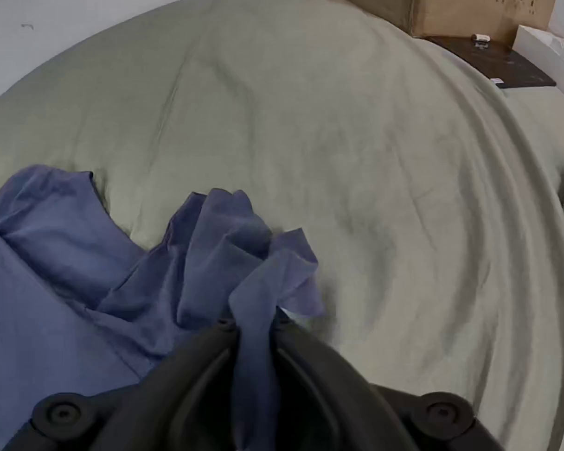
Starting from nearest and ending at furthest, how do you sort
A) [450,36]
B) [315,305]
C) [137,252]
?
1. [315,305]
2. [137,252]
3. [450,36]

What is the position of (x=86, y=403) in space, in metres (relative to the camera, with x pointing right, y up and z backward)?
(-0.048, -0.048, -0.045)

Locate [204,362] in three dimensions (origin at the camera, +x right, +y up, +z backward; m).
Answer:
(-0.022, -0.043, -0.072)

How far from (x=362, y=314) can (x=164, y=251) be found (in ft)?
0.45

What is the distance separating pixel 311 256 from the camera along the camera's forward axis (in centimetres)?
16.5

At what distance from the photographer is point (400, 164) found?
201mm

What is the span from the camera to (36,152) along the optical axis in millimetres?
259

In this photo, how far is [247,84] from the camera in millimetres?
268

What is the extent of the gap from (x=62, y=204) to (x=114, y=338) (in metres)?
0.15

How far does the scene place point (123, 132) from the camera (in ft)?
0.81

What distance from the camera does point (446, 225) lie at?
0.17 meters

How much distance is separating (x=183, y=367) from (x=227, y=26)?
0.51m

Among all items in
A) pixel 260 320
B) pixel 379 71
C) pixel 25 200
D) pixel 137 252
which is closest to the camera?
pixel 260 320

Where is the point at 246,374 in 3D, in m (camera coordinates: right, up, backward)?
(-0.012, -0.055, -0.086)

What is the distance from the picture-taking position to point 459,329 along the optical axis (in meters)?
0.14

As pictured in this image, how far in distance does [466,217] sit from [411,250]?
59 millimetres

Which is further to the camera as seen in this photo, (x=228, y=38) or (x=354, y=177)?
(x=228, y=38)

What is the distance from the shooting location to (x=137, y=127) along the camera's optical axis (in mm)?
249

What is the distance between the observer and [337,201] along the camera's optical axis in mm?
189

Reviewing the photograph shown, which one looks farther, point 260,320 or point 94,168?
point 94,168

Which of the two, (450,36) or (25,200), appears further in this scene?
(450,36)

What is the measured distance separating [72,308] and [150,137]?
0.597 feet

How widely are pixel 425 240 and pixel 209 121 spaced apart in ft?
0.72
